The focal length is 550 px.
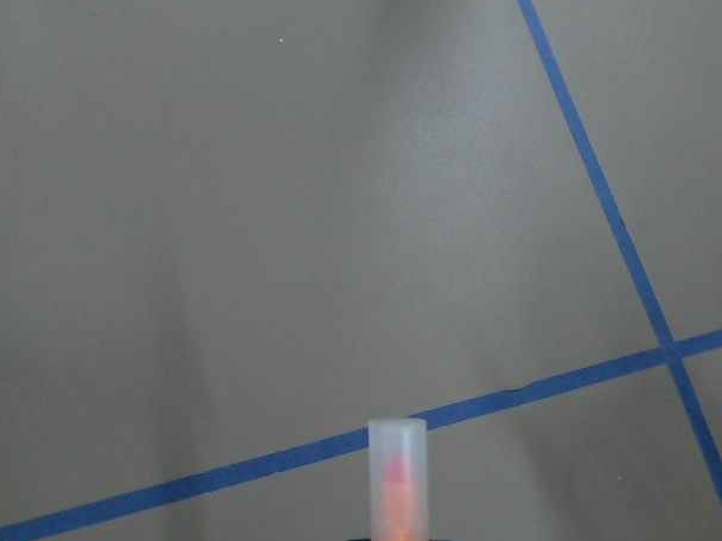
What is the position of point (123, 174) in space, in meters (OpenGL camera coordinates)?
(-0.136, 0.055, -0.316)

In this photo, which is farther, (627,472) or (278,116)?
(278,116)

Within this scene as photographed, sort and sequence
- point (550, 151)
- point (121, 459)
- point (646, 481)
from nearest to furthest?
1. point (121, 459)
2. point (646, 481)
3. point (550, 151)

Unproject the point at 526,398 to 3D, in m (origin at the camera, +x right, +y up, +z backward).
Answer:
(0.092, -0.071, -0.304)

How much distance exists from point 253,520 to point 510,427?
0.469 ft

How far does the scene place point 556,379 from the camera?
30.9 centimetres

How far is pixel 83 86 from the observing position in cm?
32.9

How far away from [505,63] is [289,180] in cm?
16.5

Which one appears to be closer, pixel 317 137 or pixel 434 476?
pixel 434 476

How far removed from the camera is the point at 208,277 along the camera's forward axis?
30.5 cm

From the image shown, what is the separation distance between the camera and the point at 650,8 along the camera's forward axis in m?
0.391

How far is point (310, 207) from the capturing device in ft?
1.059

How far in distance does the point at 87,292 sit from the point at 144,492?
0.358 feet

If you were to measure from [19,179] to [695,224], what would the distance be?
1.330 ft

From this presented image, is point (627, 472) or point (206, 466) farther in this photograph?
point (627, 472)

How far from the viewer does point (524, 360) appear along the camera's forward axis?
1.018 ft

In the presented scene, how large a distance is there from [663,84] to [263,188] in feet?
0.912

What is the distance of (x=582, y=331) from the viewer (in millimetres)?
319

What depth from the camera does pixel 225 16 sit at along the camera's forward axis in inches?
13.89

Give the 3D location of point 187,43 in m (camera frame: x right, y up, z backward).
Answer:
(-0.108, 0.142, -0.344)

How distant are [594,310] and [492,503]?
4.94 inches

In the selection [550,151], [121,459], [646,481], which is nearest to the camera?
[121,459]

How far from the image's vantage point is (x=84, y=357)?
287mm
